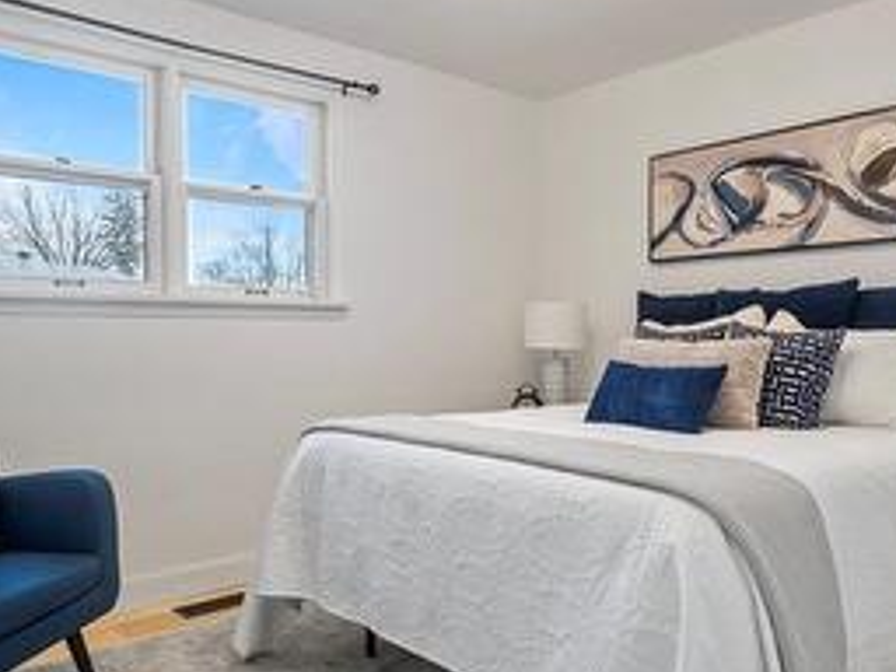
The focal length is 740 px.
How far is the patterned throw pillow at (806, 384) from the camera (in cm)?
240.3
